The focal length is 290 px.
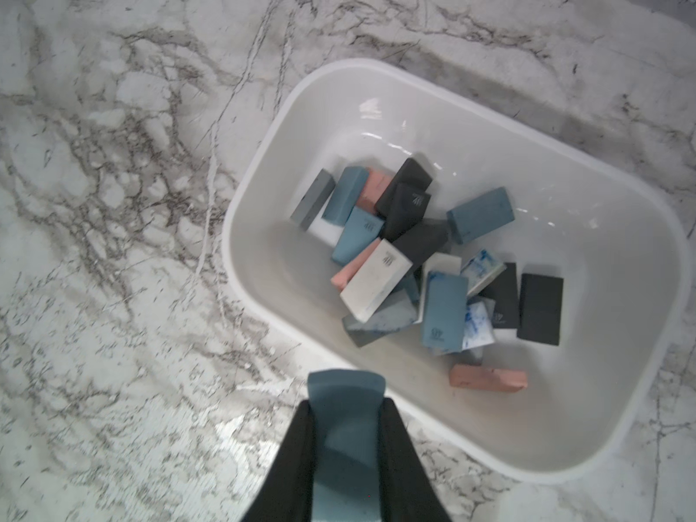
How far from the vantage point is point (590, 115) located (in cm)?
22.8

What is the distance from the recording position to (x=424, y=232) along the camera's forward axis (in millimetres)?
210

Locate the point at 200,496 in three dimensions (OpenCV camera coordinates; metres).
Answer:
(-0.117, 0.174, 0.238)

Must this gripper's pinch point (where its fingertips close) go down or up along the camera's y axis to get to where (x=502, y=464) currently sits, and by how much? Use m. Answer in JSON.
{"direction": "down", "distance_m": 0.050}

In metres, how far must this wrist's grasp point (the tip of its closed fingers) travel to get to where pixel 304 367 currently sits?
0.149

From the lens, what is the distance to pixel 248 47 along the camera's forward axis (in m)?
0.272

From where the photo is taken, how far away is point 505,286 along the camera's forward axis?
21.2 cm

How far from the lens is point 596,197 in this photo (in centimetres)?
17.7

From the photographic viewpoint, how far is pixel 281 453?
7.2cm

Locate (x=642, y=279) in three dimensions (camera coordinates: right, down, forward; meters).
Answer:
(0.171, 0.010, 0.168)

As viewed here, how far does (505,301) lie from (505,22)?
8.66 inches

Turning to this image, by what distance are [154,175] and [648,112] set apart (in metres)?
0.418

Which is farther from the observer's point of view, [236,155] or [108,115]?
[108,115]

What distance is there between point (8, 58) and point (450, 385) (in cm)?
52.6

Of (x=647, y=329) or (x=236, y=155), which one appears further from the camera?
(x=236, y=155)

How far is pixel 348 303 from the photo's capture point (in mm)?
185

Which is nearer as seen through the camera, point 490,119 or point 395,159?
point 490,119

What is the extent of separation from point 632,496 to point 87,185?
499 mm

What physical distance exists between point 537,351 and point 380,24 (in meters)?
0.286

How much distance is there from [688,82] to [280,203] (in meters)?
0.327

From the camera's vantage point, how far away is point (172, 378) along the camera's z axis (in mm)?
250

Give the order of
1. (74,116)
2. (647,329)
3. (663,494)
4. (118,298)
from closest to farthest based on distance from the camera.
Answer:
1. (647,329)
2. (663,494)
3. (118,298)
4. (74,116)

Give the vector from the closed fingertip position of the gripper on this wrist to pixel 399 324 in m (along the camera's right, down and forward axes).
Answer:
(0.032, -0.010, 0.094)

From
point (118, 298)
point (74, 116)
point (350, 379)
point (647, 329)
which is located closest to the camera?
point (350, 379)

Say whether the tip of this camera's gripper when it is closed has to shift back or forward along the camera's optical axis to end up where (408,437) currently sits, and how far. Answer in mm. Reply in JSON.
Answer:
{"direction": "back", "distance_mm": 20}

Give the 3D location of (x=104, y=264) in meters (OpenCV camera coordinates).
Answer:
(-0.222, 0.003, 0.269)

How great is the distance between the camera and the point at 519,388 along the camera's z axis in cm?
19.7
